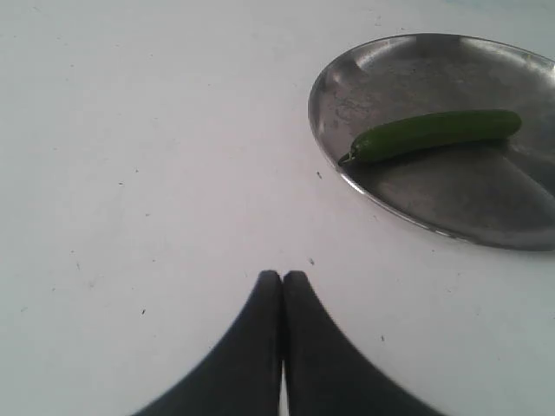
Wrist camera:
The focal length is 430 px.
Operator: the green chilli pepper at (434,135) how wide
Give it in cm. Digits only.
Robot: 2.2
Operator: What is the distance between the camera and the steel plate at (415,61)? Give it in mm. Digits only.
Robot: 366
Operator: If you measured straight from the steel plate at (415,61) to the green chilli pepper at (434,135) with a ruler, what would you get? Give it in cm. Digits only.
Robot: 12.3
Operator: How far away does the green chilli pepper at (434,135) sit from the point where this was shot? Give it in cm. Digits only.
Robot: 27.0
